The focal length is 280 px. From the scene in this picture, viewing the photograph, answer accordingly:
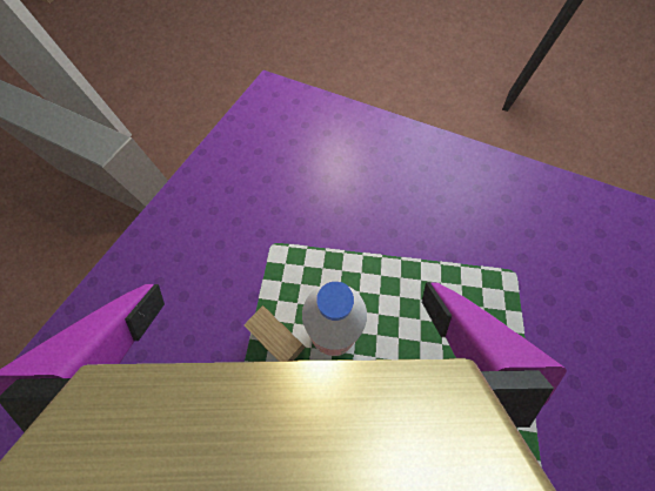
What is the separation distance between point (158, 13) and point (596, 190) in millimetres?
2667

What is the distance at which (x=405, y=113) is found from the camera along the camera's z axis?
1559 mm

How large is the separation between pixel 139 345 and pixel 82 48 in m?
2.402

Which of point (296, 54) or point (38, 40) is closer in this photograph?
point (38, 40)

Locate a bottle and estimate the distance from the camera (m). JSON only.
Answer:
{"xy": [334, 308], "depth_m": 0.224}

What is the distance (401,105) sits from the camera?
1.585 metres

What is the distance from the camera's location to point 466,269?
0.454 m

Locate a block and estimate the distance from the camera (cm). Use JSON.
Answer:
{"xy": [274, 336], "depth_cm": 36.7}

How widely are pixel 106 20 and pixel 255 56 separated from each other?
45.76 inches

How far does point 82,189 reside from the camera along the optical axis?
137.8 centimetres

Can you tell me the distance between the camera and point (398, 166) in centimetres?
54.2

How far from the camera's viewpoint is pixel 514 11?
1915 millimetres

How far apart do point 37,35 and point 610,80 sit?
2689mm

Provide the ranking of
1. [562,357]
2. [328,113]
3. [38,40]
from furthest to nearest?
[38,40] → [328,113] → [562,357]

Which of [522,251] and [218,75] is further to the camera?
[218,75]

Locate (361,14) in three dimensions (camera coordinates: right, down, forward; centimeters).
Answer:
(22.2, -151.3, 193.2)

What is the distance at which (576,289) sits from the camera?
1.448ft

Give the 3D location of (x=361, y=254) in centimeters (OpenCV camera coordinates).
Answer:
(5.5, 1.6, 46.7)

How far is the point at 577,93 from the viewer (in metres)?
1.600
